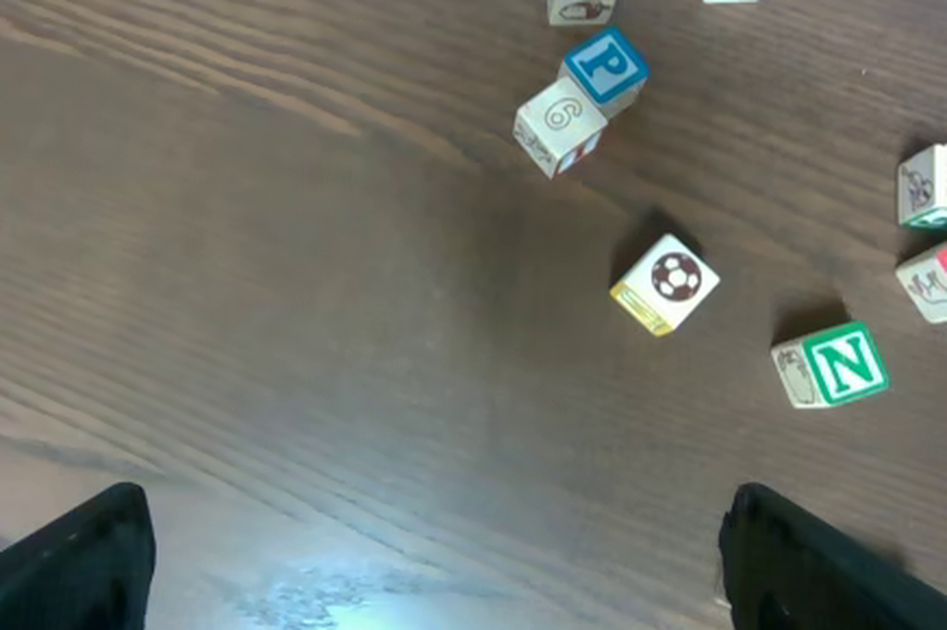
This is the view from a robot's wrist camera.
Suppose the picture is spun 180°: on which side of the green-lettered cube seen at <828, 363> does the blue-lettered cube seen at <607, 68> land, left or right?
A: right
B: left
A
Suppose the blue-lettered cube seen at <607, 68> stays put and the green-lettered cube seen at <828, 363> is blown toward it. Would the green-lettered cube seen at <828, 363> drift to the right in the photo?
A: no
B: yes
A
